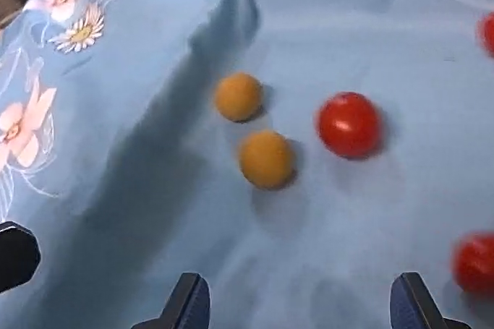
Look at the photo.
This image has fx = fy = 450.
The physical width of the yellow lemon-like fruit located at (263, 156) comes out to 2.6 cm.
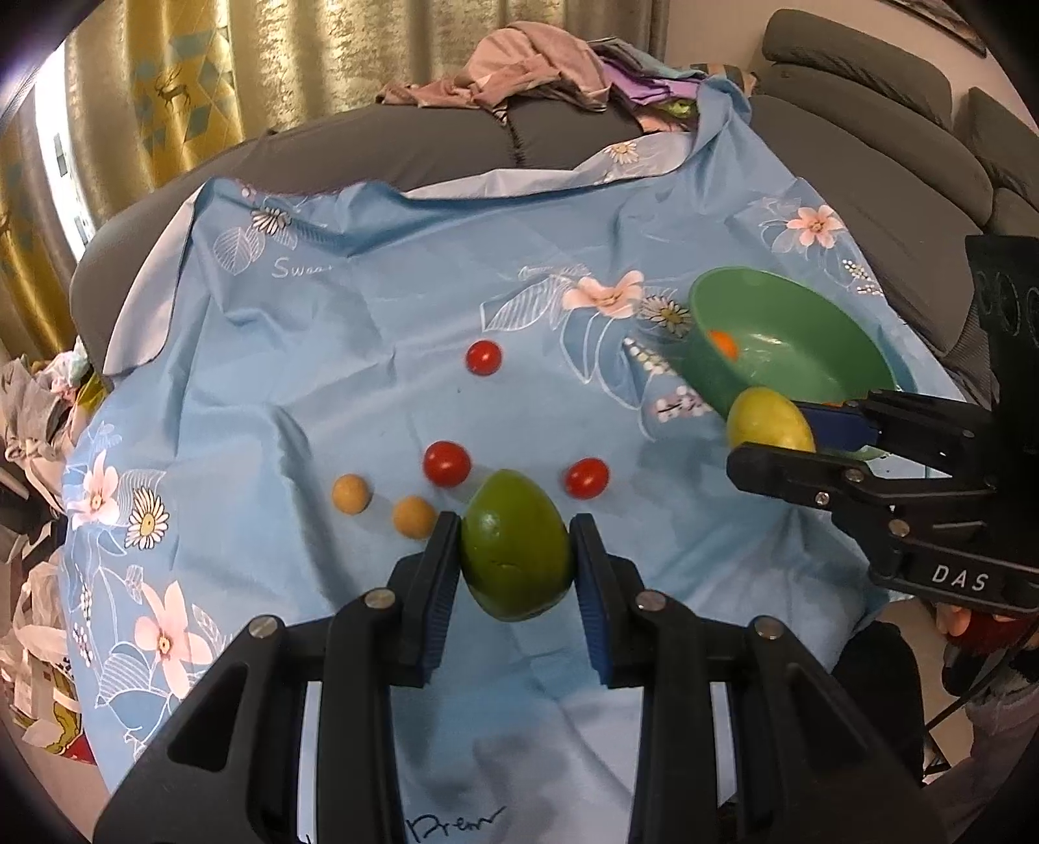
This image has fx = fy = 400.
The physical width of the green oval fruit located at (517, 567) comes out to 3.1 cm.
